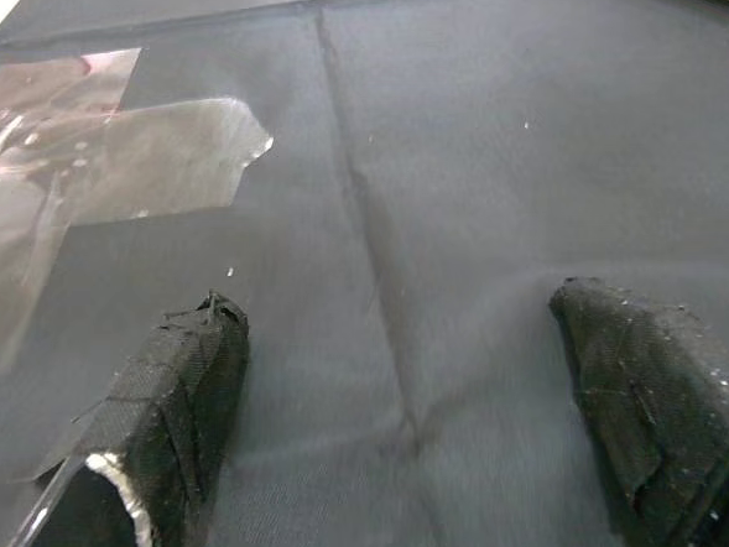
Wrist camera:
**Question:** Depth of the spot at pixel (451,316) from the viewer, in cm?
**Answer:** It's 11.0 centimeters away.

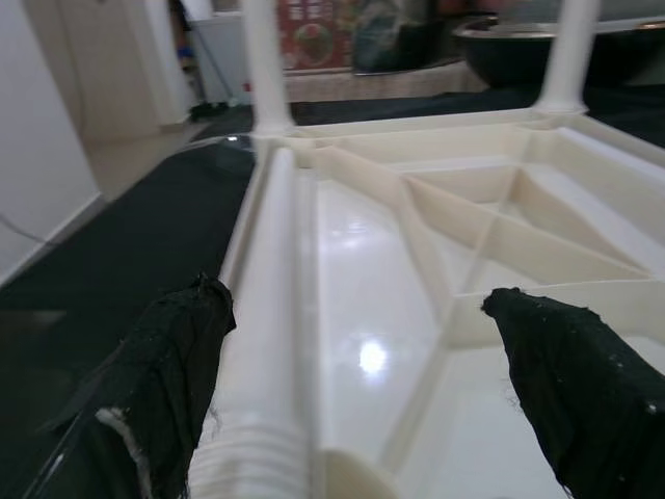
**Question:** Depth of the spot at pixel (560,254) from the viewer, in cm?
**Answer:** It's 24.0 centimeters away.

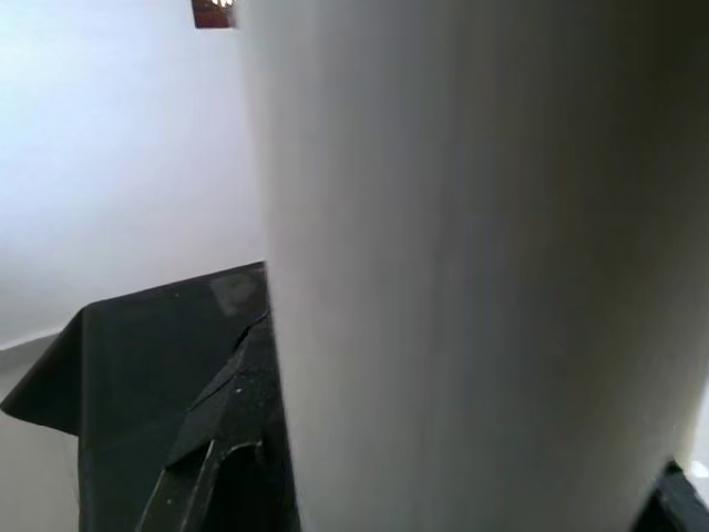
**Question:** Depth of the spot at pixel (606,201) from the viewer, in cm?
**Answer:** It's 4.8 centimeters away.

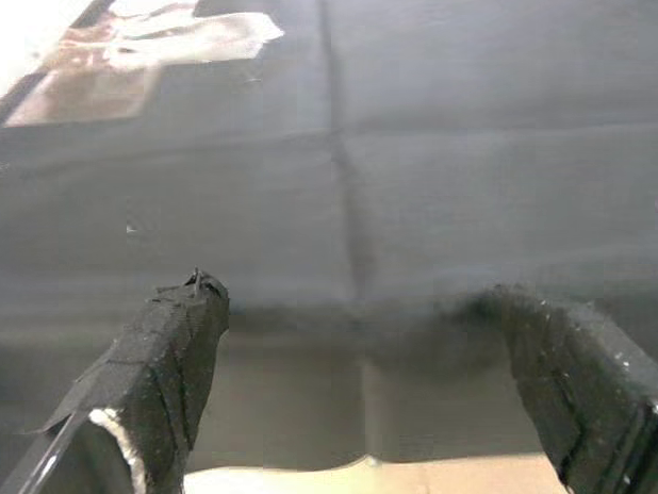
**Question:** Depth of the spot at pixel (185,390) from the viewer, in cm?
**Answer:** It's 7.6 centimeters away.

